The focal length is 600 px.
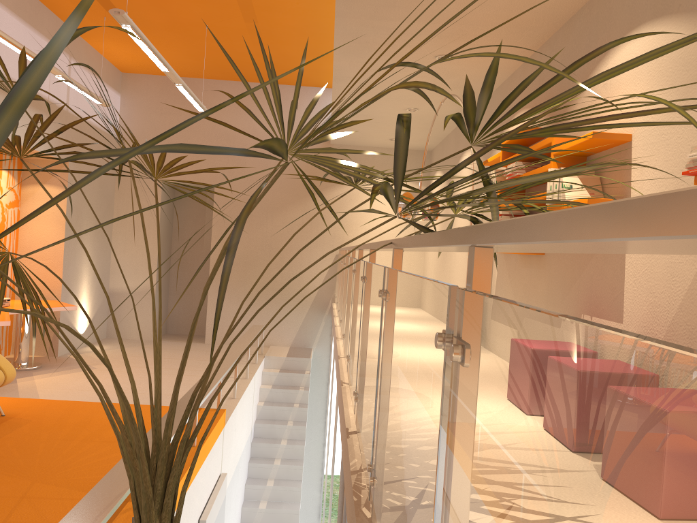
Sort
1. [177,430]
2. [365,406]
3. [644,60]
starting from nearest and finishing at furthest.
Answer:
[644,60], [177,430], [365,406]

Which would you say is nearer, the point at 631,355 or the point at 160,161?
the point at 631,355

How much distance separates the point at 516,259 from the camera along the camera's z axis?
513 centimetres

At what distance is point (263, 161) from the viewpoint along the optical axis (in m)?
9.85

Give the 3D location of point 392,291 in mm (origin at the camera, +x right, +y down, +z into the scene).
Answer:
(117, 81, 1610)

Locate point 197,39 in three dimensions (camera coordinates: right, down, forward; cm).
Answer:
(-199, -291, 793)

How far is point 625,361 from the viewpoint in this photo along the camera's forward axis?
36 cm

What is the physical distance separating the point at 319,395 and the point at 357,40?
642cm

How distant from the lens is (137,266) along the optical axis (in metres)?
9.81

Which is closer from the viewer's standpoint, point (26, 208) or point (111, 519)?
point (111, 519)

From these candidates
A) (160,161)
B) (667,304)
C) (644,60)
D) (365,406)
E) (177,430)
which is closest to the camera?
(644,60)

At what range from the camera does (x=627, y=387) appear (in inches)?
14.0

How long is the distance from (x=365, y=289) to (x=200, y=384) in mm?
1037

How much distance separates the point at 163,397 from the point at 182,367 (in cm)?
502

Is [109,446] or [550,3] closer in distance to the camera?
[550,3]

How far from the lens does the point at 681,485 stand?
0.98 ft

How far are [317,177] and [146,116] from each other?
8.05m

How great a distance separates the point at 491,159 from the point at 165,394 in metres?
4.13

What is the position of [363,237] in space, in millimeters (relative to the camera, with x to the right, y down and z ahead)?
(241, -398, 9934)

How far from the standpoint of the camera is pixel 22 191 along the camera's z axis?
315 inches

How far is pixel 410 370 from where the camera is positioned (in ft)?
3.96

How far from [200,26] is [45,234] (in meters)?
3.41

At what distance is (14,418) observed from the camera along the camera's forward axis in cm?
482
